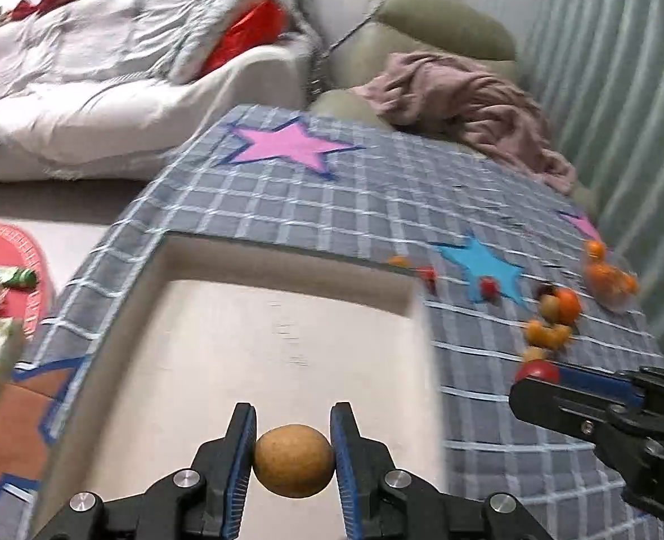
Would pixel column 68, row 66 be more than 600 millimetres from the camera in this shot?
yes
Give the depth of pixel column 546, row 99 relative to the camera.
In camera coordinates, pixel column 546, row 99 has a depth of 1237 millimetres.
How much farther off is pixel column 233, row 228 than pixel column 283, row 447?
How much farther pixel column 233, row 228 is than pixel column 283, row 447 from the camera: 232 millimetres.
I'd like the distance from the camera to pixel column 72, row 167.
In this image, the depth of pixel column 72, row 167 is roughly 999 millimetres.
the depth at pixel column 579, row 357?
Pixel column 579, row 357 sits 295 millimetres from the camera.
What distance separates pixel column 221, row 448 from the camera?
Pixel column 221, row 448 sits 83 millimetres from the camera.
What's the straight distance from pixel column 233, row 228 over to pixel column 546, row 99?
The Euclidean distance from pixel column 233, row 228 to pixel column 546, row 99 measures 1615 millimetres.
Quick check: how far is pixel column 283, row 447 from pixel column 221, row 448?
The real-world distance between pixel column 283, row 447 and pixel column 221, row 448 is approximately 19 millimetres.
